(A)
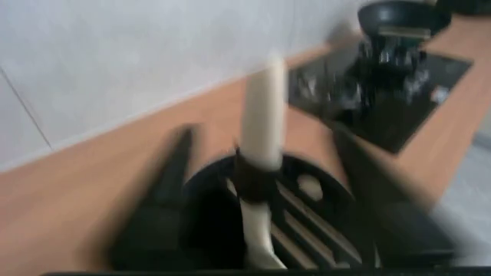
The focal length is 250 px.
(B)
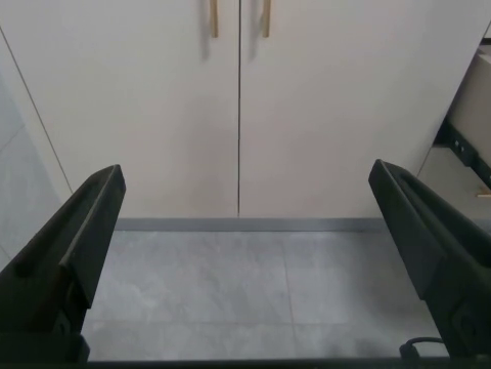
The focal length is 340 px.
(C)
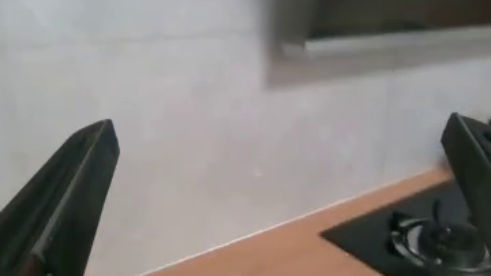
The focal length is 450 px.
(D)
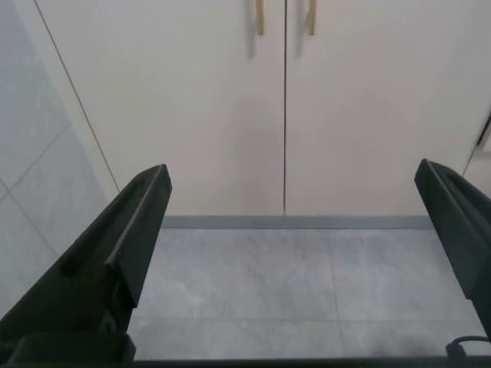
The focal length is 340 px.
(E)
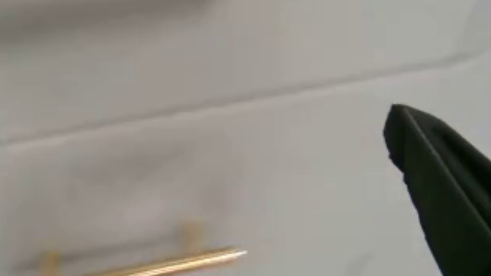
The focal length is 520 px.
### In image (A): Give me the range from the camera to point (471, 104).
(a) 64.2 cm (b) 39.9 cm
a

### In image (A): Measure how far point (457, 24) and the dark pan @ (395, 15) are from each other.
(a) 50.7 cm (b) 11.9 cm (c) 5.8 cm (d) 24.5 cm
a

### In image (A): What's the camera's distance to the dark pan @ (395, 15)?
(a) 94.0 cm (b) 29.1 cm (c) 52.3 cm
a

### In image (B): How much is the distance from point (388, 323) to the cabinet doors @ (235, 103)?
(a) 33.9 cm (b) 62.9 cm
b

